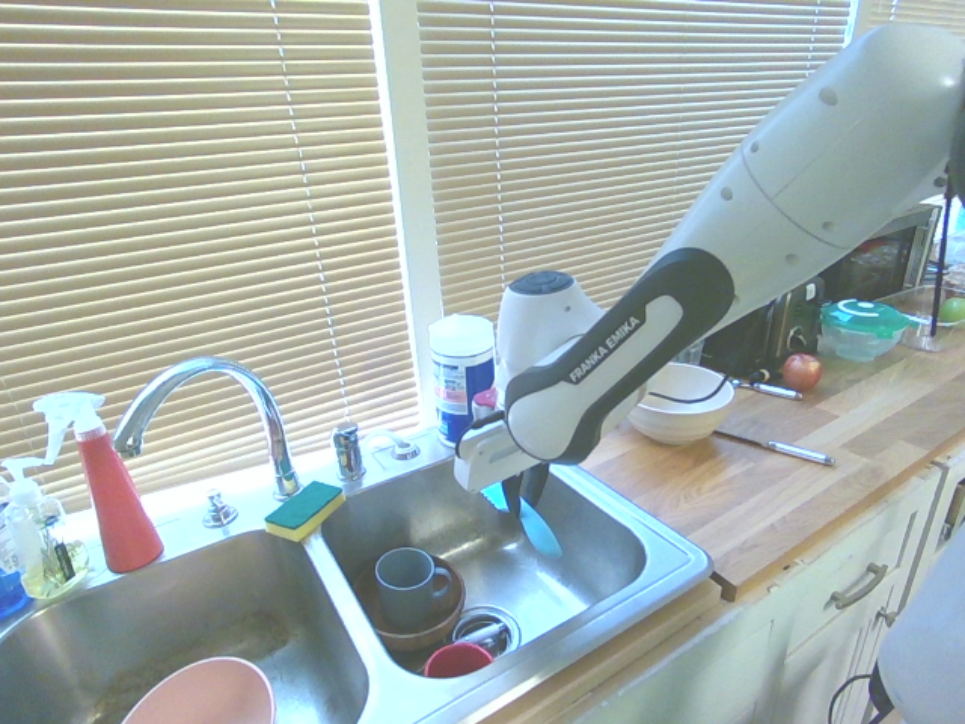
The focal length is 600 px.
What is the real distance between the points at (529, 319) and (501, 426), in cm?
15.5
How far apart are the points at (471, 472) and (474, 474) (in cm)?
0.5
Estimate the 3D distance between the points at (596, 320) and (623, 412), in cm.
9.9
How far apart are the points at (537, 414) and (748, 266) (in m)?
0.213
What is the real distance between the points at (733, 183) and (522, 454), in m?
0.412
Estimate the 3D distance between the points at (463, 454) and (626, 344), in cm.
28.8
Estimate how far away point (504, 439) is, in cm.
70.0
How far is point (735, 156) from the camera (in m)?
0.435
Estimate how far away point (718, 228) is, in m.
0.430
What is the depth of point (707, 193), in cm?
44.7
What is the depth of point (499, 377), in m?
0.685
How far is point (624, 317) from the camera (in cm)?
46.7
